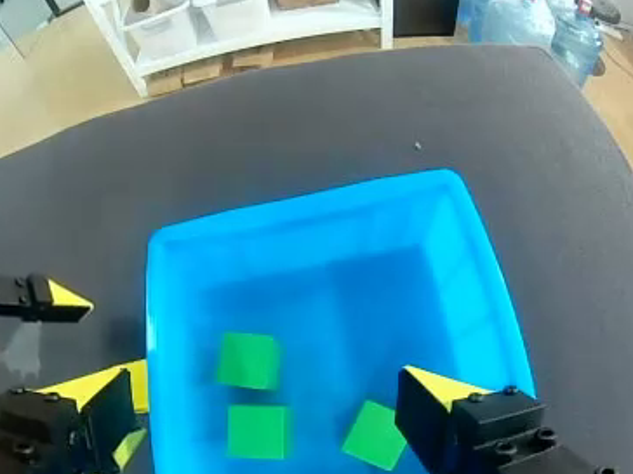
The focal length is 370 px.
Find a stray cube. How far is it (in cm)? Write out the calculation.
Location: (249, 365)
Edges: (220, 357), (279, 364)
Size in the image = √((279 - 220)² + (364 - 357)²) = 59 px
Actual size ≈ 3.2 cm
Depth = focal length × actual size / size in the image = 370 × 3.2 / 59 = 20.1 cm
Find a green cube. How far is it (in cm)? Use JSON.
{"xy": [376, 440], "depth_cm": 15.8}
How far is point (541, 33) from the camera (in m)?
0.844
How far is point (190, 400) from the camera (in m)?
0.184
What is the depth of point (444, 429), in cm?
7.6
